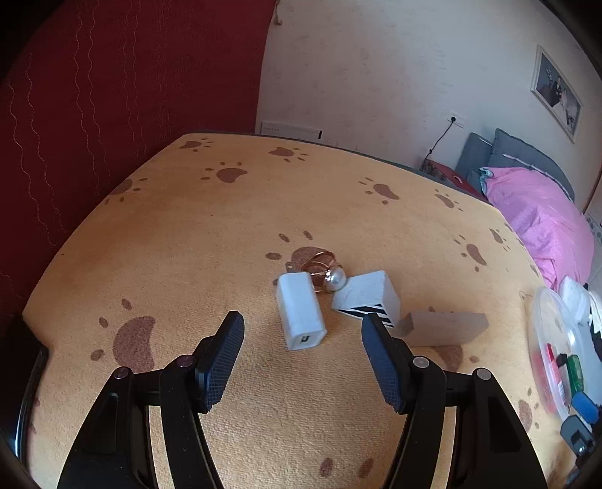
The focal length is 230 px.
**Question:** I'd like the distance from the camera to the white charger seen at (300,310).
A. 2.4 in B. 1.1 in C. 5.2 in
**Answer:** C

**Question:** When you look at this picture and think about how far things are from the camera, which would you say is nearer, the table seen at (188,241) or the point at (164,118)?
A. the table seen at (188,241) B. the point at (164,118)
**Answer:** A

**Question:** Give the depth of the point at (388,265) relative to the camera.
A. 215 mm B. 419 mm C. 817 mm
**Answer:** A

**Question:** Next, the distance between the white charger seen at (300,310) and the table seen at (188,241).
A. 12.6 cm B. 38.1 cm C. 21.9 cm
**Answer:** A

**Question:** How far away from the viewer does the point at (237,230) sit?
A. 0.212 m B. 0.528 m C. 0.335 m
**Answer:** A

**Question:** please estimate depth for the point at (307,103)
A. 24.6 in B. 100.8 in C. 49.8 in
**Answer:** C

